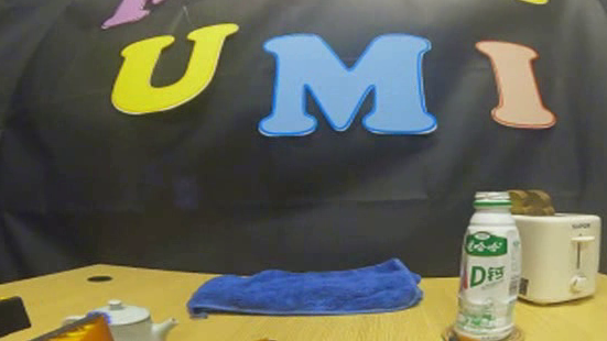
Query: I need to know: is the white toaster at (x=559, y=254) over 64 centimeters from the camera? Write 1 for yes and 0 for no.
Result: 0
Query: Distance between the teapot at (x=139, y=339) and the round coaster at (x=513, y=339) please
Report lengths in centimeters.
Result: 37.6
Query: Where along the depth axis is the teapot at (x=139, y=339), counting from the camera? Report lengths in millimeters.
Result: 223
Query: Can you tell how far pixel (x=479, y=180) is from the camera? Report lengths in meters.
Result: 0.601
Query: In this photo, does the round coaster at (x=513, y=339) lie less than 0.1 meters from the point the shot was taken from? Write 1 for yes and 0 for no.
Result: 0
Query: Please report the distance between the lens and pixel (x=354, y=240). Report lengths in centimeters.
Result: 62.0
